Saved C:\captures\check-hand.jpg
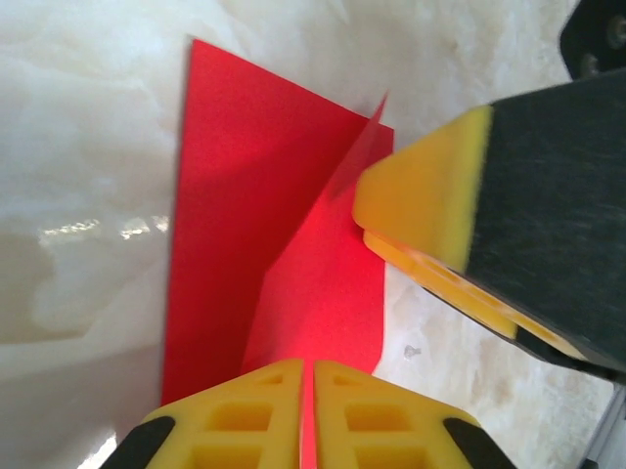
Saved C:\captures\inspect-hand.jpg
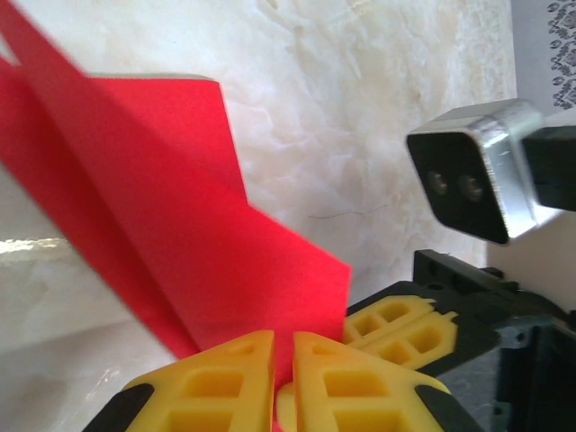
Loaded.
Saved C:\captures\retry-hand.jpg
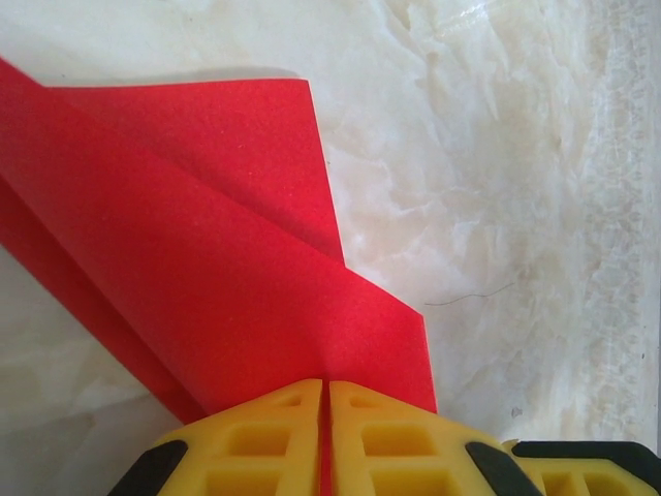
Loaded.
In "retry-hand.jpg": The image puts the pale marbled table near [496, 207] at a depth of 0.183 m.
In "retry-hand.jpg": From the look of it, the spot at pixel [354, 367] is 0.095 m from the camera.
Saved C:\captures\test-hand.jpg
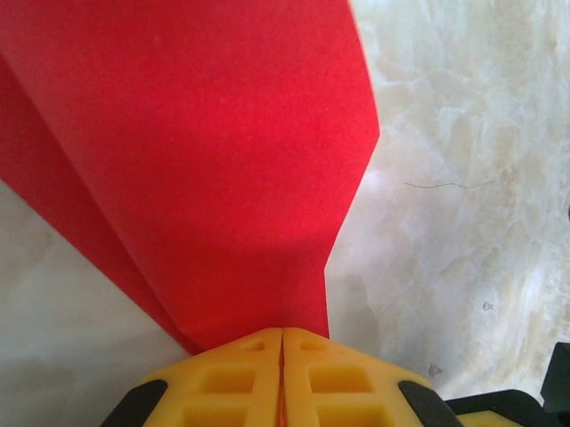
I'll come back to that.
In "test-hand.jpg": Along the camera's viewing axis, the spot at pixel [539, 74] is 0.191 m out.
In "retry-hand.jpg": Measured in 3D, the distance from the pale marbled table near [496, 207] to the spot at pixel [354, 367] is 0.122 m.
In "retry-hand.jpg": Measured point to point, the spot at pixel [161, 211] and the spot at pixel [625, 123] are 0.419 m apart.
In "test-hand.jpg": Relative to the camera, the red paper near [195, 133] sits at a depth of 0.074 m.
